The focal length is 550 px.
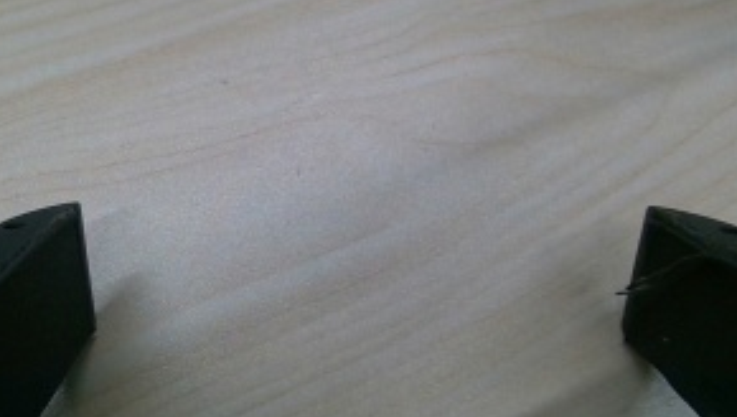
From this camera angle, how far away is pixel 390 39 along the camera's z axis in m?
0.130

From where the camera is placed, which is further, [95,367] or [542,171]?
[542,171]

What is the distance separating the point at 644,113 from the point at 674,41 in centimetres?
2.4

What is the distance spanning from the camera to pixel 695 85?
132mm

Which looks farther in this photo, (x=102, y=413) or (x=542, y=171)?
(x=542, y=171)

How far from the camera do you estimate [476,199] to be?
0.374 feet

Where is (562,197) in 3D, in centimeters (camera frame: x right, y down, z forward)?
(3.9, -0.2, 11.6)

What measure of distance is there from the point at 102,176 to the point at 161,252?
22 mm

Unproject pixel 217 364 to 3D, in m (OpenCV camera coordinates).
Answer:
(-0.027, 0.027, 0.095)

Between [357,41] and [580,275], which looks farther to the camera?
[357,41]

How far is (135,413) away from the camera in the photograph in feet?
0.295

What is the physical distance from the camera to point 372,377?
0.318 ft

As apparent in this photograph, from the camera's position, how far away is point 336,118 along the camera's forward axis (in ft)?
0.392

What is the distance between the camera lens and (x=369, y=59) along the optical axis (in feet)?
0.418

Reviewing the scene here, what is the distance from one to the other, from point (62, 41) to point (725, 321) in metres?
0.137

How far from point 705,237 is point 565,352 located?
33 millimetres

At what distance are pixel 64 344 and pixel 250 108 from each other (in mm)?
63

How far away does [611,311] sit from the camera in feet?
0.350

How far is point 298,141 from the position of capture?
11.6 centimetres

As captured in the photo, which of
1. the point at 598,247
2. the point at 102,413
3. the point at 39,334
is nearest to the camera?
the point at 39,334

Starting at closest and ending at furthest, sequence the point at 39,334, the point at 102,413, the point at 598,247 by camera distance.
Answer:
the point at 39,334 < the point at 102,413 < the point at 598,247

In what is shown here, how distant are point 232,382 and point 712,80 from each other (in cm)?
12.3

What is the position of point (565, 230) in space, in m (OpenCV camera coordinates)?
(0.038, 0.004, 0.113)
